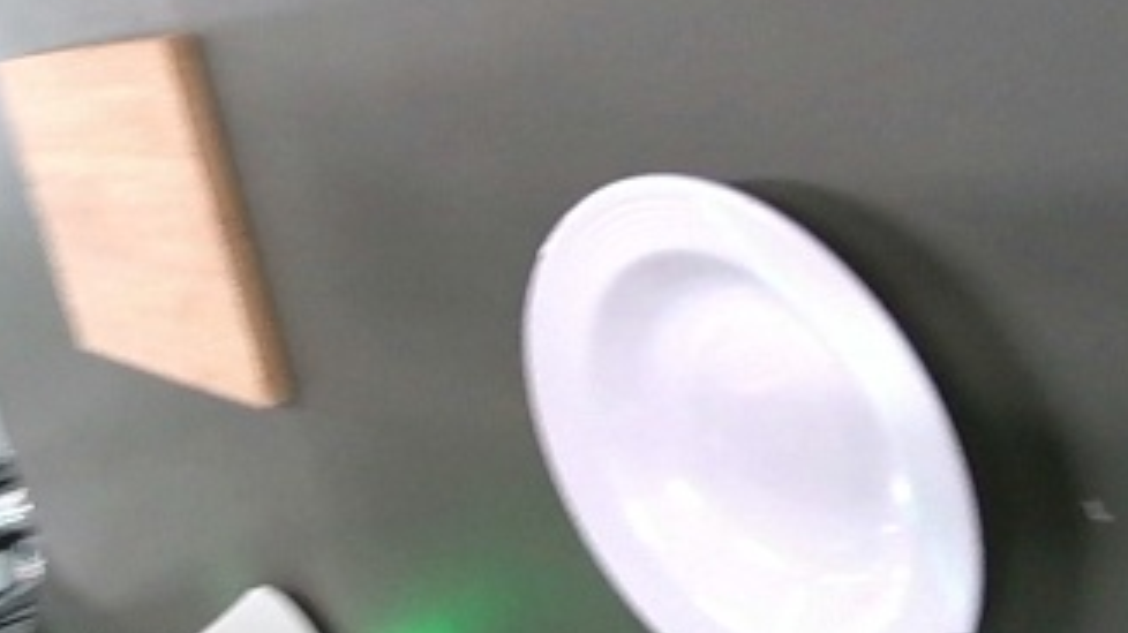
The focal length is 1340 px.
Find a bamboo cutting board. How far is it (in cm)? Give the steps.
Location: (115, 136)
Edge pixels: (92, 47), (187, 387)
Apparent size = sqrt((187 - 92)^2 + (387 - 47)^2) = 353 px
Actual size: about 24.2 cm
Depth = focal length * actual size / apparent size = 1340 * 24.2 / 353 = 91.9 cm
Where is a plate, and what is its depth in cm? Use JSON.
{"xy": [749, 434], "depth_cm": 51.5}
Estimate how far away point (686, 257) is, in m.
0.487
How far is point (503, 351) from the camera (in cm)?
64.2
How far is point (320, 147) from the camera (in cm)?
71.4
